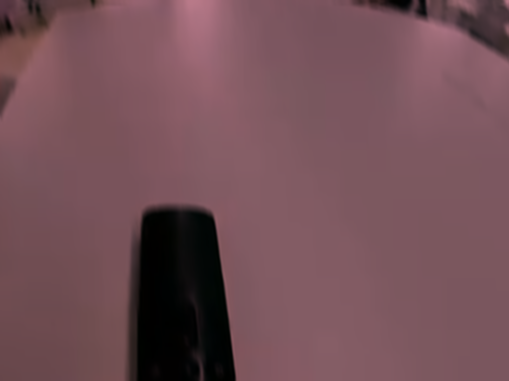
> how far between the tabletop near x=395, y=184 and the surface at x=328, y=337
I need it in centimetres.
12.9
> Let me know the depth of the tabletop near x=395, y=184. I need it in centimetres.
22.9
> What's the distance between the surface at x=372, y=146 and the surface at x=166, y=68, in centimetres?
21.6
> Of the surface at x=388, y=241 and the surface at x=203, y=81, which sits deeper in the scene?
surface at x=203, y=81
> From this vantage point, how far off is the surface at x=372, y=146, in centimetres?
26.0
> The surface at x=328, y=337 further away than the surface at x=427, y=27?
no
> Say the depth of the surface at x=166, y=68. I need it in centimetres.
33.5
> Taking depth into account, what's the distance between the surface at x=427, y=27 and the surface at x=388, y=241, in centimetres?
83.8
